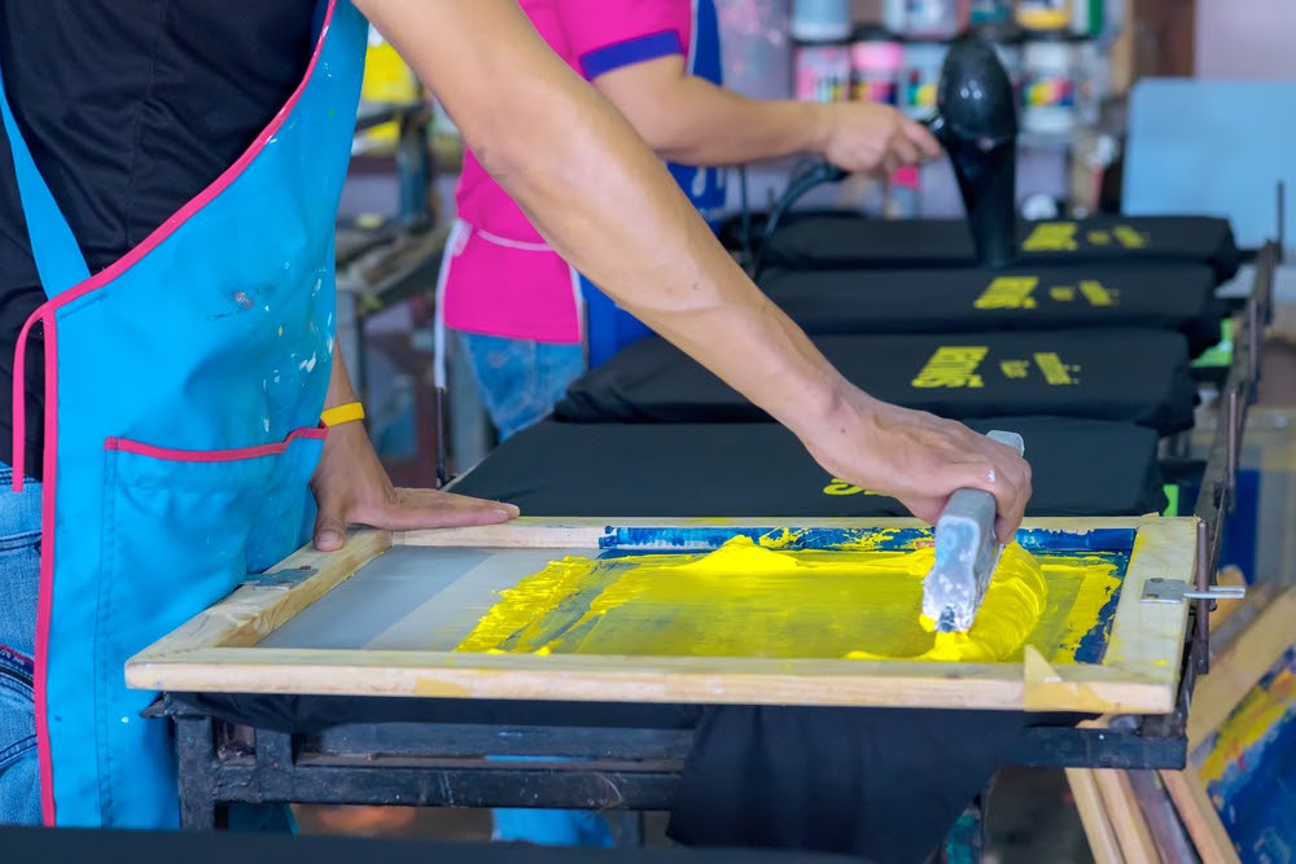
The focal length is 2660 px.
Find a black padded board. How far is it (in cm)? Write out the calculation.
Position in the image: (784, 469)
Edges: (458, 479), (1157, 469)
Size in the image = sqrt((1157 - 458)^2 + (479 - 469)^2) = 699 px
Real size ≈ 54.3 cm
Distance = focal length * real size / size in the image = 2660 * 54.3 / 699 = 206.6 cm
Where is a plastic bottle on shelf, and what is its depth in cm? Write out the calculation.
Position in the image: (1049, 84)
Edges: (1047, 136), (1049, 34)
Size in the image = sqrt((1049 - 1047)^2 + (136 - 34)^2) = 102 px
Real size ≈ 16.0 cm
Distance = focal length * real size / size in the image = 2660 * 16.0 / 102 = 417.3 cm
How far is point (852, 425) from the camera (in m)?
1.623
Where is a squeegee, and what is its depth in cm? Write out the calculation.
Position in the image: (964, 555)
Edges: (941, 630), (1001, 433)
Size in the image = sqrt((1001 - 941)^2 + (630 - 433)^2) = 206 px
Real size ≈ 12.1 cm
Distance = focal length * real size / size in the image = 2660 * 12.1 / 206 = 156.2 cm
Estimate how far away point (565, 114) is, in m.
1.574
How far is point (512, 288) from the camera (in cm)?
258.9
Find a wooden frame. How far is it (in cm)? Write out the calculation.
Position in the image: (670, 680)
Edges: (134, 657), (1176, 641)
Size in the image = sqrt((1176 - 134)^2 + (657 - 641)^2) = 1042 px
Real size ≈ 60.2 cm
Distance = focal length * real size / size in the image = 2660 * 60.2 / 1042 = 153.7 cm
